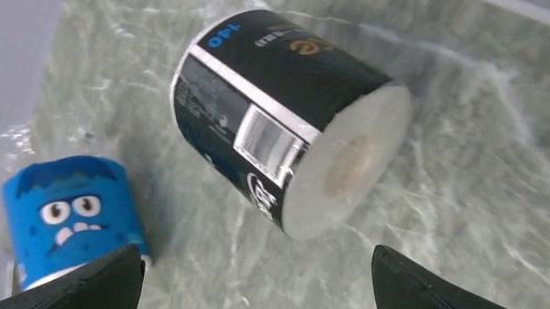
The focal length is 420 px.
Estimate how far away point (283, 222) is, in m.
0.21
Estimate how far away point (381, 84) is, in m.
0.20
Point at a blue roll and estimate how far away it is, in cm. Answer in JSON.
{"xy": [70, 208], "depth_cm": 34.7}
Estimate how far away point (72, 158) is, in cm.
36.6
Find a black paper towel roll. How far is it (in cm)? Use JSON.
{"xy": [301, 124], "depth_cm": 19.0}
